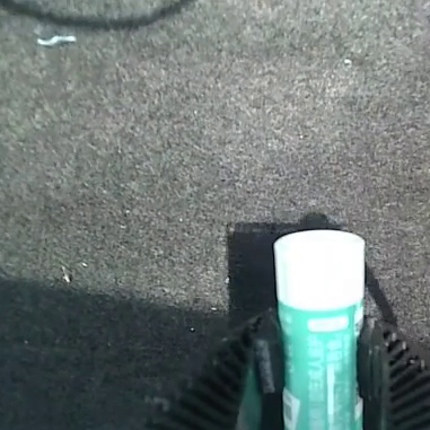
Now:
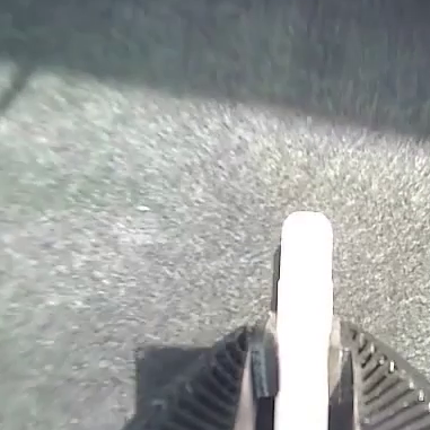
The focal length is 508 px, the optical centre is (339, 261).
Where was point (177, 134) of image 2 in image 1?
out of view
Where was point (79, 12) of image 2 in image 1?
out of view
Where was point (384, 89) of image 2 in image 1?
out of view
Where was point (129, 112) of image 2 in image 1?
out of view
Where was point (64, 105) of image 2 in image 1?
out of view
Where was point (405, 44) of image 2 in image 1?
out of view
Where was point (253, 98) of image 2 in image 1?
out of view
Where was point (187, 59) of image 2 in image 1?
out of view
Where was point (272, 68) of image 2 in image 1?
out of view
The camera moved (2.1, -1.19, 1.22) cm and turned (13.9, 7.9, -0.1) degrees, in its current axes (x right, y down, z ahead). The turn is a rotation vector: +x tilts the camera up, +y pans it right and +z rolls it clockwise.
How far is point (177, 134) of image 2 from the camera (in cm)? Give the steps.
Same point in image 1: out of view, so can't triangulate
Depth ≈ 13.7 cm
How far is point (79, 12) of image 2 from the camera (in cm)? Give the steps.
Same point in image 1: out of view, so can't triangulate
Depth ≈ 13.0 cm
